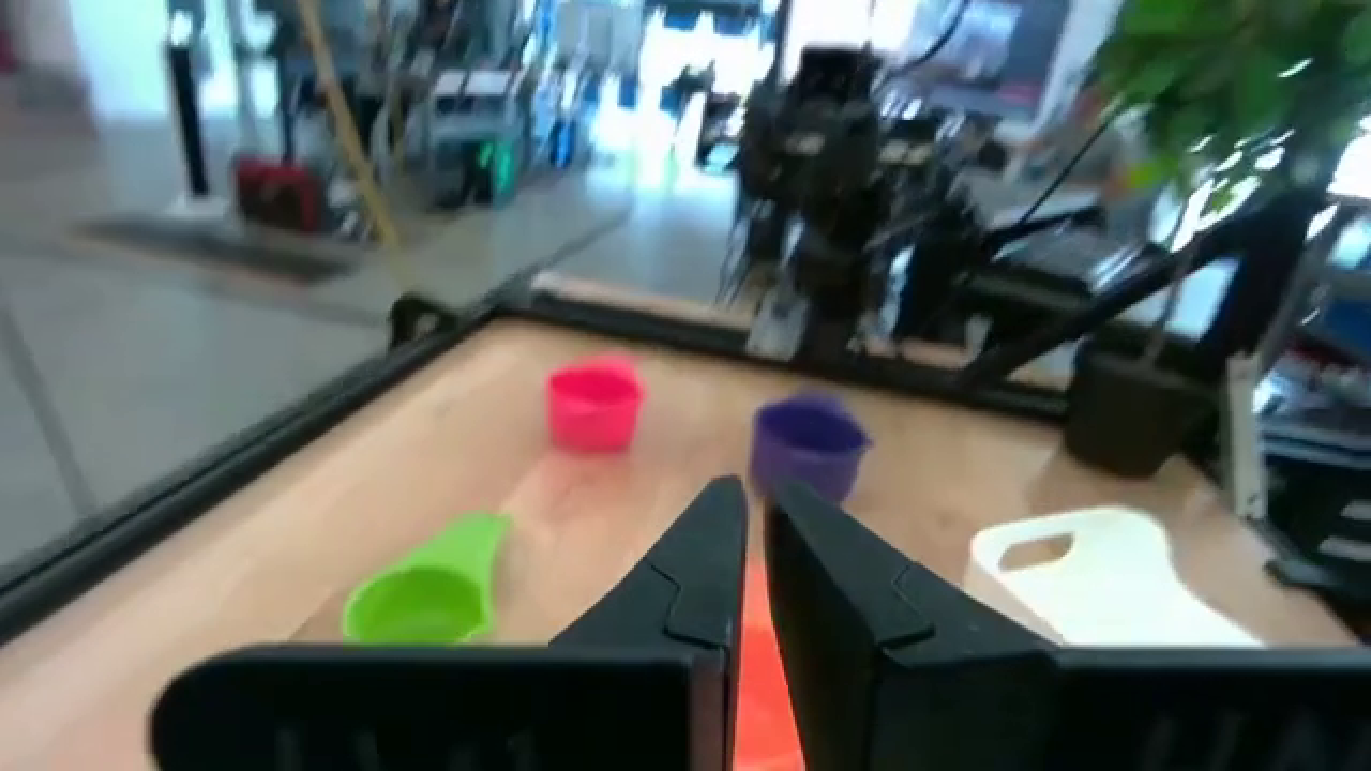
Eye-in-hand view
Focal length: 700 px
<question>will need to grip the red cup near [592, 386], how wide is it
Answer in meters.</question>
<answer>0.069 m.</answer>
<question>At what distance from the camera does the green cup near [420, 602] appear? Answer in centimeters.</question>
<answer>35.4 cm.</answer>
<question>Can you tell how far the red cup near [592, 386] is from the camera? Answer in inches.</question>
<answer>22.5 in.</answer>
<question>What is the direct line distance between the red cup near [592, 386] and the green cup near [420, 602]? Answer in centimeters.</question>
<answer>25.1 cm.</answer>
